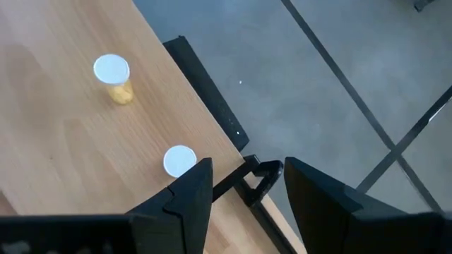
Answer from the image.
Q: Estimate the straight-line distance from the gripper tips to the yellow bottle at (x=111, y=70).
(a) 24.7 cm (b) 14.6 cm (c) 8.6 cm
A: b
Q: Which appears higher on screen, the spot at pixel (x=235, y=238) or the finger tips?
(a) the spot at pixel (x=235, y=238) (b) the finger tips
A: b
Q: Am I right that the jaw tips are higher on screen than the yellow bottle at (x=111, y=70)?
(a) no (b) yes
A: a
